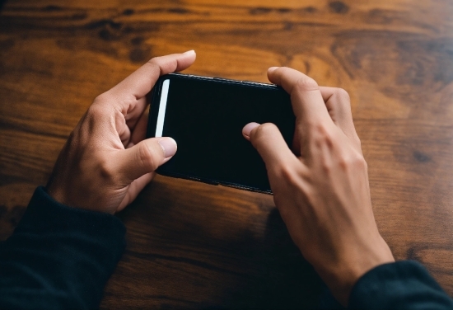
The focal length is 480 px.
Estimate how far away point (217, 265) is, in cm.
37.5
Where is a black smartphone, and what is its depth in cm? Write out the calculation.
Location: (217, 128)
Edges: (150, 113), (290, 143)
Apparent size = sqrt((290 - 150)**2 + (143 - 113)**2) = 143 px
Physical size ~ 11.0 cm
Depth = focal length * physical size / apparent size = 480 * 11.0 / 143 = 36.9 cm
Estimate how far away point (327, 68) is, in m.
0.42
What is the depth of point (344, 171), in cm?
31.7
